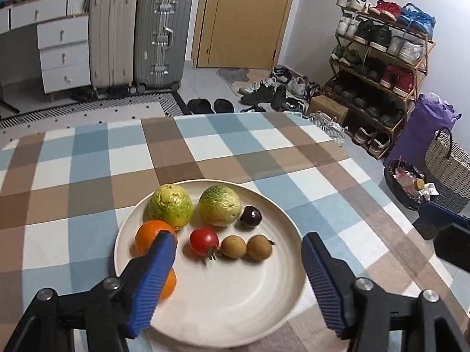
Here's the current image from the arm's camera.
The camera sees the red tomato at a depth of 257 mm.
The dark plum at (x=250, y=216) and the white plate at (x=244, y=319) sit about 126 mm from each other.
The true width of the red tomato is 33 mm.
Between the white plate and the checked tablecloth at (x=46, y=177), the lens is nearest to the white plate.
